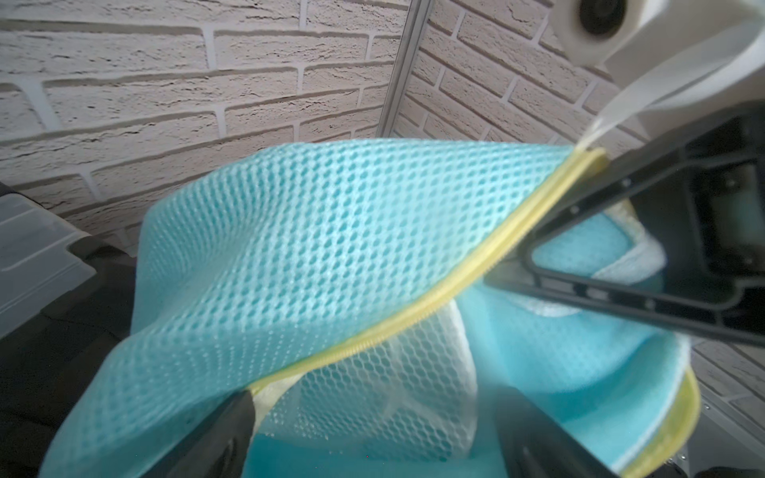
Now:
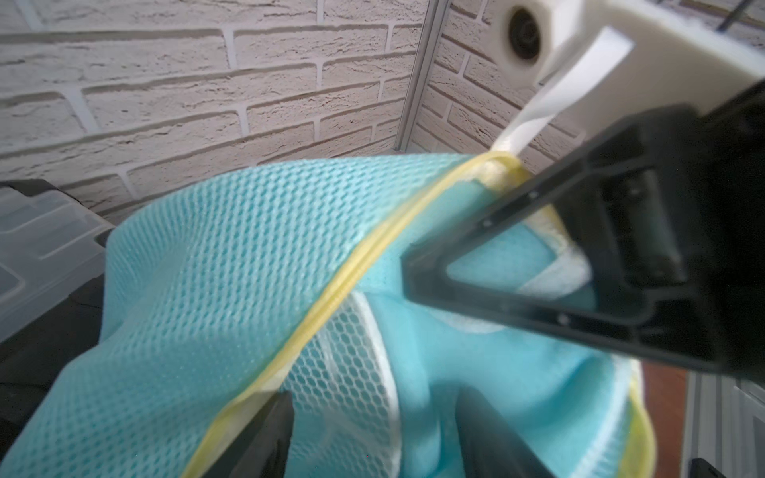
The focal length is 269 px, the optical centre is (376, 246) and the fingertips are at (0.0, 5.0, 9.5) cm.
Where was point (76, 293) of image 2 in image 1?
[49, 309]
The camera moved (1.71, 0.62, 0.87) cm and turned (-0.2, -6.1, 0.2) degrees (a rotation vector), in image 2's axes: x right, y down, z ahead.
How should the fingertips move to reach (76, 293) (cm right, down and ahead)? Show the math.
Same point in image 1: (49, 309)
Lens distortion: small
Without the rotation = (49, 309) rotated by (0.2, 6.1, -0.2) degrees = (112, 302)
Disparity in x = 112 - 76 = 36 px
Pixels from centre = 112 - 376 = -264 px
Depth = (focal length * move right - pixels from centre * move ahead) / disparity = (269 * 1.71 - (-264) * 0.87) / 36 = (459.99 - (-229.68)) / 36 = 689.67 / 36 = 19.2 cm
Right of the camera: about -21.5 cm
Down from the camera: about 3.1 cm
Offset = (right, down, depth) - fingertips = (-21.5, 3.1, 19.2) - (0.0, 5.0, 9.5) = (-21.5, -1.9, 9.7) cm
If I closed now, would that point be between the fingertips? no
